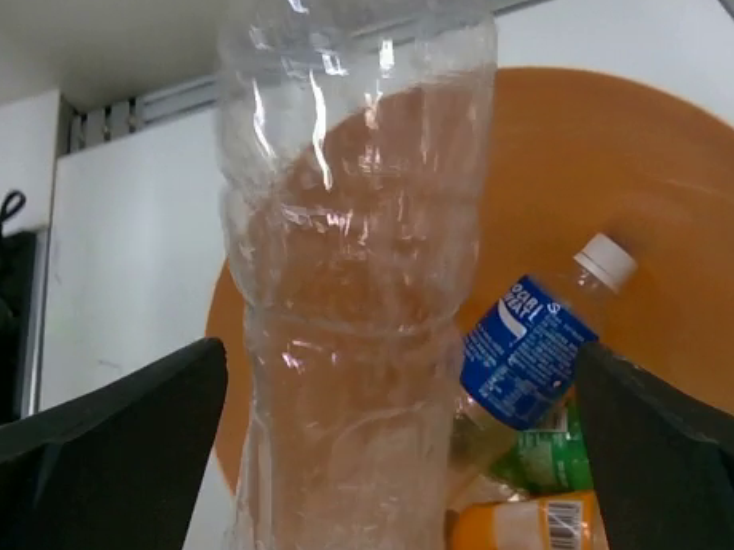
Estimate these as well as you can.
Range to point <616, 107>?
a. 0.267 m b. 0.463 m
a. 0.267 m
Looking at this photo, what's the depth of point <82, 445>?
a. 0.027 m b. 0.094 m c. 0.015 m d. 0.051 m
b. 0.094 m
What's the range from the camera to point <208, 354>?
a. 0.143 m b. 0.299 m c. 0.624 m d. 1.301 m
a. 0.143 m
Along the viewing direction, how far away is point <138, 292>?
a. 0.362 m b. 0.579 m c. 1.479 m d. 0.925 m
b. 0.579 m
Quick one: depth of point <120, 499>?
a. 0.049 m b. 0.223 m c. 0.104 m d. 0.476 m
c. 0.104 m
Estimate the real-world distance between point <120, 499> and point <527, 37>.
a. 1.243 m b. 0.617 m c. 0.306 m
b. 0.617 m
